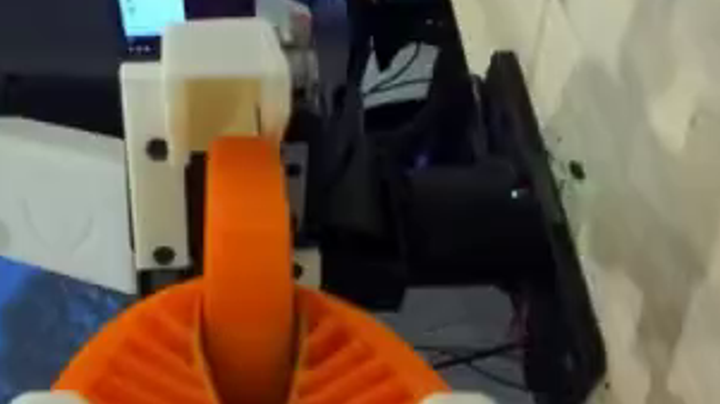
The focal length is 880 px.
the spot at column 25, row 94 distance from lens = 349 millimeters
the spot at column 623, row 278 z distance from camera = 384 millimeters
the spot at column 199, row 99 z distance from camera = 235 millimeters
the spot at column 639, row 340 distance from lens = 370 millimeters
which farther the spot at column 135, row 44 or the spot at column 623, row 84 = the spot at column 135, row 44
